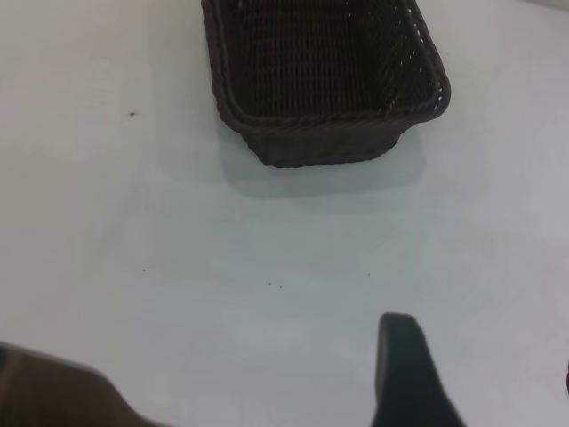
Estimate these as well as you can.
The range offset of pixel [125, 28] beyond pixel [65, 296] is 6 inches.
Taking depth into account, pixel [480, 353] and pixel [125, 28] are 19 inches apart.
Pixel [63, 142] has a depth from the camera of 20 inches.
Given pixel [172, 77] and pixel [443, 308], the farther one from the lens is pixel [172, 77].
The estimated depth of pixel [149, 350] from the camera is 17 inches.
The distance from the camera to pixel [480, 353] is 18 inches.
